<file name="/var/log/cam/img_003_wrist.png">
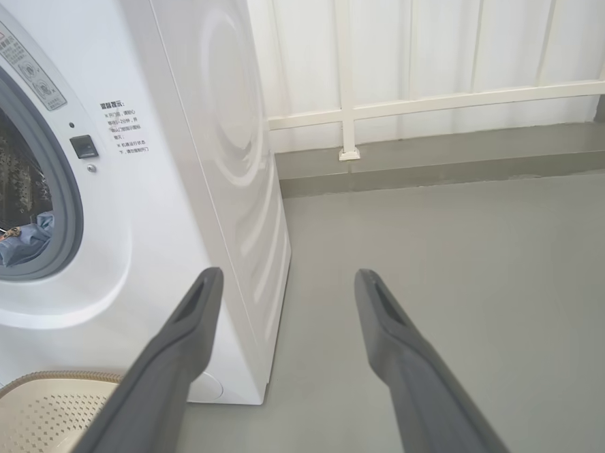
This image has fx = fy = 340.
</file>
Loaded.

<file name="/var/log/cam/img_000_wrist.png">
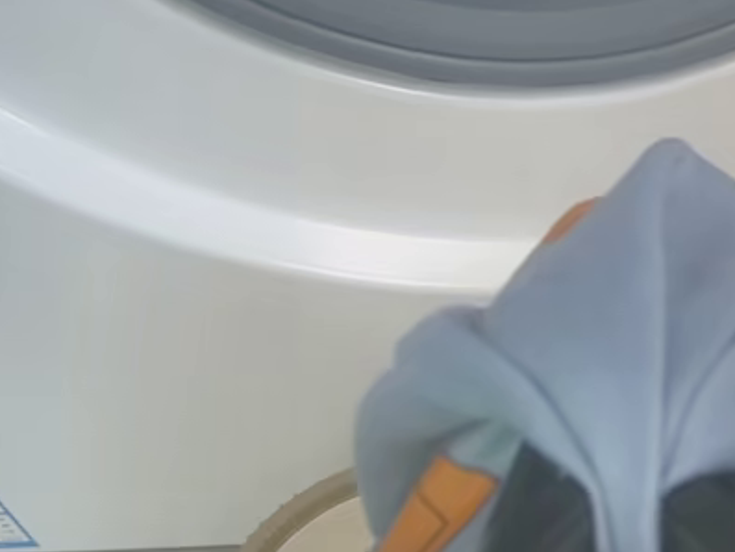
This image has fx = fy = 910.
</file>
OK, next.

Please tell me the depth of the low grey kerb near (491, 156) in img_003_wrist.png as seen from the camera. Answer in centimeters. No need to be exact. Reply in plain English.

Estimated at 111 cm.

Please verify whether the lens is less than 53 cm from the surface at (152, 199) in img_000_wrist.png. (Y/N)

Y

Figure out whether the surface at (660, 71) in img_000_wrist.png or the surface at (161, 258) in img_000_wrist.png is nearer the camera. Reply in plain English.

The surface at (660, 71) in img_000_wrist.png, by the look of it.

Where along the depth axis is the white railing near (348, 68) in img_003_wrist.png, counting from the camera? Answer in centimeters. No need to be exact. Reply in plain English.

Depth: 109 cm.

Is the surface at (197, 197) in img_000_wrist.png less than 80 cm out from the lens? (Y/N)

Y

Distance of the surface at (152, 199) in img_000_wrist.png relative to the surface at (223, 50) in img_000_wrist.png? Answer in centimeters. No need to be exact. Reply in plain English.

6 cm

